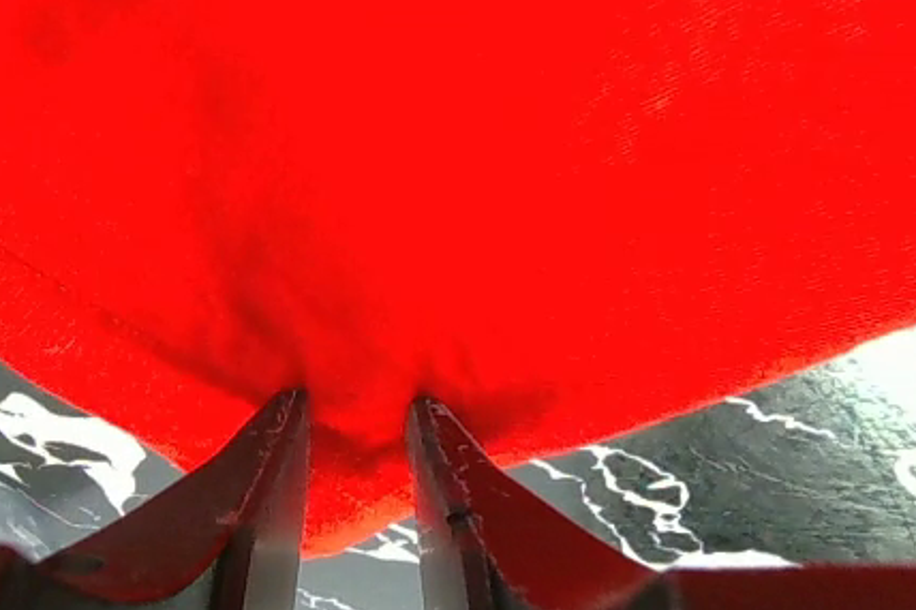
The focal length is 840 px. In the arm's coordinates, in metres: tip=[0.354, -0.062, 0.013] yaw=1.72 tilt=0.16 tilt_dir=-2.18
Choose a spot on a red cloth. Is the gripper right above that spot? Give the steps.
Red cloth: pixel (568, 110)
Where the gripper would land: (358, 417)
Error right in the image ≈ 0.025 m
Error up in the image ≈ 0.066 m
Image right, in the arm's axes = (cos(yaw), sin(yaw)) = (cos(1.72), sin(1.72)) = (-0.149, 0.989)
Image up, in the arm's axes = (-sin(yaw), cos(yaw)) = (-0.989, -0.149)
Move = error right × image right + error up × image up = 0.025 × (-0.149, 0.989) + 0.066 × (-0.989, -0.149) = (-0.069, 0.015) m
Goal = tip + move = (0.354, -0.062) + (-0.069, 0.015) = (0.285, -0.047) m
Distance to move = √((-0.069)² + 0.015²) = 0.071 m
Lined up (within 0.02 m)? 0.071 ≥ 0.02, so no
